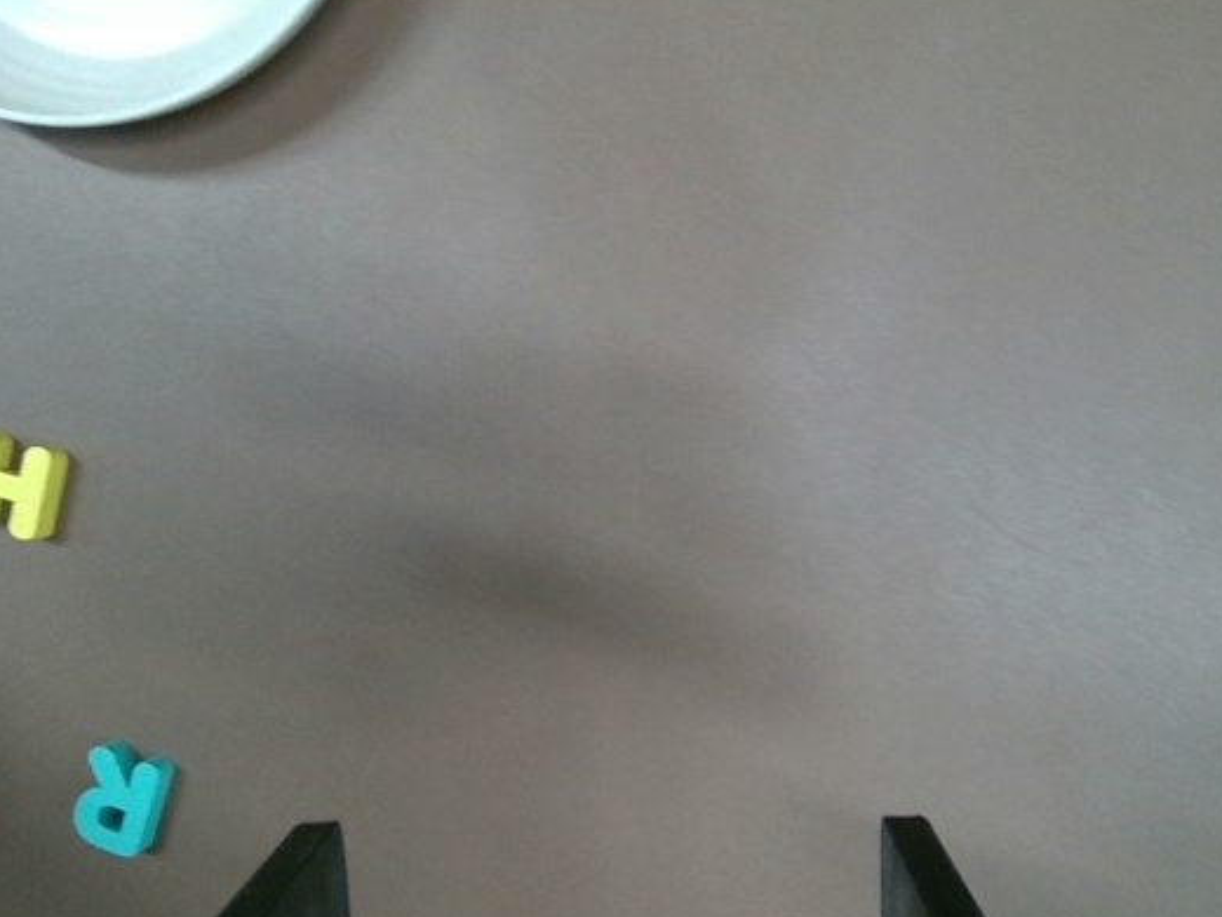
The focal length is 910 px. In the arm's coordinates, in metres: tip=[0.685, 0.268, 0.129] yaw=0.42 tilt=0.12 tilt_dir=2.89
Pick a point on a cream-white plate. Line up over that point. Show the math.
Cream-white plate: pixel (45, 27)
Where the gripper would land: (675, 667)
Error right in the image ≈ -0.204 m
Error up in the image ≈ 0.211 m
Image right, in the arm's axes = (cos(yaw), sin(yaw)) = (cos(0.42), sin(0.42)) = (0.913, 0.408)
Image up, in the arm's axes = (-sin(yaw), cos(yaw)) = (-0.408, 0.913)
Move = error right · image right + error up · image up = -0.204 · (0.913, 0.408) + 0.211 · (-0.408, 0.913) = (-0.272, 0.109) m
New position = tip + move = (0.685, 0.268) + (-0.272, 0.109) = (0.413, 0.377) m
Length of the move = √((-0.272)² + 0.109²) = 0.293 m
Lined up before moving (within 0.02 m)? 0.293 ≥ 0.02, so no
